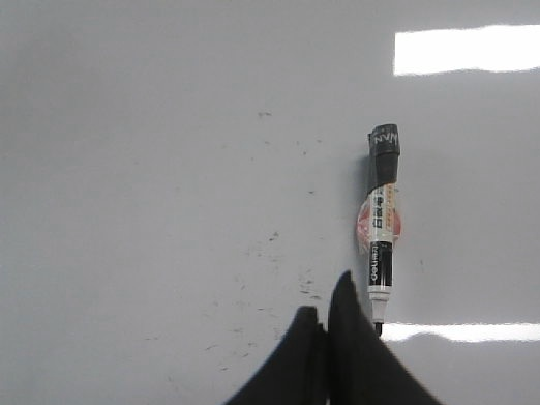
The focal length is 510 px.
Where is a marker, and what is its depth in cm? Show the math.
Position in the image: (380, 223)
Endpoints: (381, 333), (383, 124)
Size in the image = √((383 - 381)² + (333 - 124)²) = 209 px
Physical size ≈ 13.5 cm
Distance = focal length · physical size / size in the image = 510 · 13.5 / 209 = 32.9 cm
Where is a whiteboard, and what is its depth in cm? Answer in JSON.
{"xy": [155, 155], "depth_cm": 36.1}
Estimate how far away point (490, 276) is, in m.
0.34
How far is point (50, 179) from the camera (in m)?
0.36
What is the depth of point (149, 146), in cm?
36.3
